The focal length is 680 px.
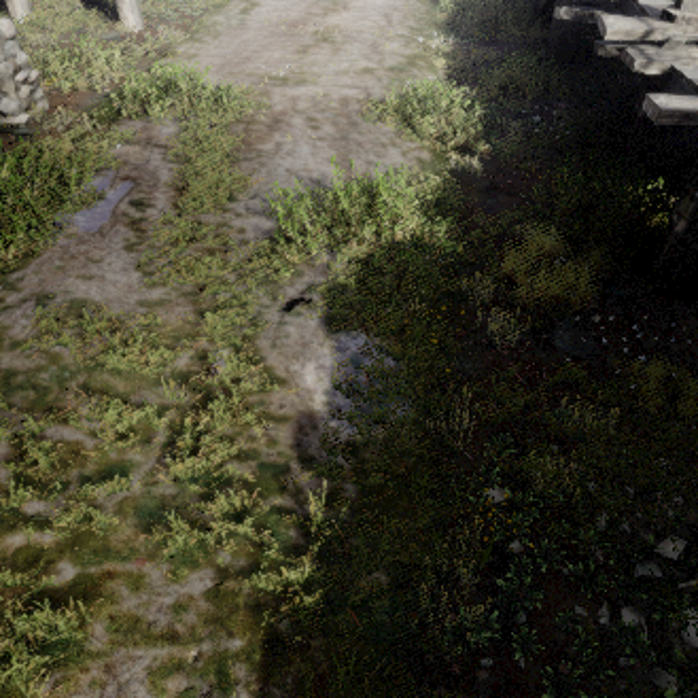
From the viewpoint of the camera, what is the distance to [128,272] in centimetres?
649

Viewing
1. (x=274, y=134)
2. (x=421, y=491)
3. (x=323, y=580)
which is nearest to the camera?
(x=323, y=580)

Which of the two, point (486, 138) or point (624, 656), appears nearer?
point (624, 656)

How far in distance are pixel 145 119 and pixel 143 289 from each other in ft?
12.6

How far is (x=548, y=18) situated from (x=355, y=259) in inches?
396

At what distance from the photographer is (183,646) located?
391 centimetres

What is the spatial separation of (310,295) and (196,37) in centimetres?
826

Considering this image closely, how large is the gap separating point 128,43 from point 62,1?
3.56 meters

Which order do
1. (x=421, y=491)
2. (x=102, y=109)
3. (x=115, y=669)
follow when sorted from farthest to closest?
(x=102, y=109) > (x=421, y=491) > (x=115, y=669)

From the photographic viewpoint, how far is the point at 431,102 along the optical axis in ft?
29.3

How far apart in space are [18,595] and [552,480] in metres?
3.36

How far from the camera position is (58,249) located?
6.74 m

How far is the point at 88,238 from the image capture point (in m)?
6.89

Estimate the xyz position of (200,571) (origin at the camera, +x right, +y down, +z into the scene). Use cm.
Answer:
(-86, 129, 423)

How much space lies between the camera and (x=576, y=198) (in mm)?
7313

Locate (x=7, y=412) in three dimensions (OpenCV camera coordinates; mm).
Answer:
(-2445, 430, 5193)

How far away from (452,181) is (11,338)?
5108 millimetres

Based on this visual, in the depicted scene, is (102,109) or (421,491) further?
(102,109)

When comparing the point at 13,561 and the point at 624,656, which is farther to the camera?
the point at 13,561

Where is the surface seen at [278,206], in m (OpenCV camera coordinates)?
(-0.68, -1.45, 6.79)

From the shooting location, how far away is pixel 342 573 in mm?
4179

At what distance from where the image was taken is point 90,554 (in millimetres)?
4353

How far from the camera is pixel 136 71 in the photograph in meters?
10.4
